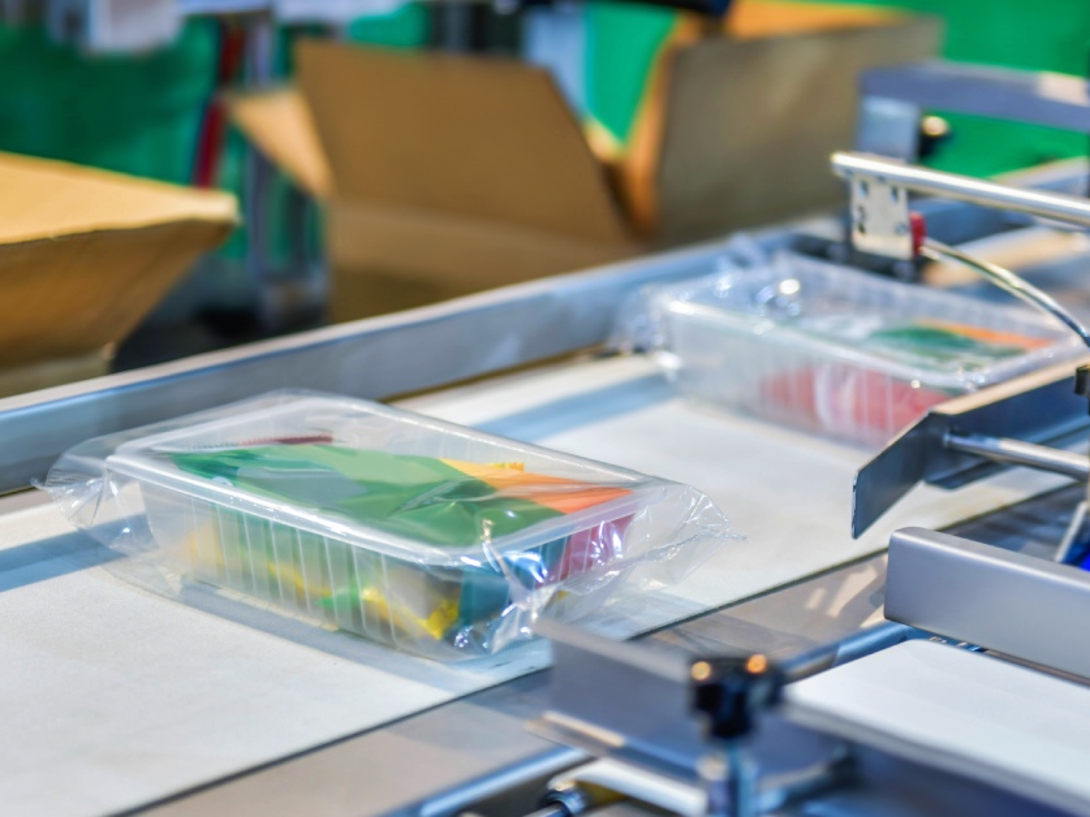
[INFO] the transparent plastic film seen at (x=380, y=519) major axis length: 0.9 ft.
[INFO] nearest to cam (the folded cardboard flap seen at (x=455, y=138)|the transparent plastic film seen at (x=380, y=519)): The transparent plastic film.
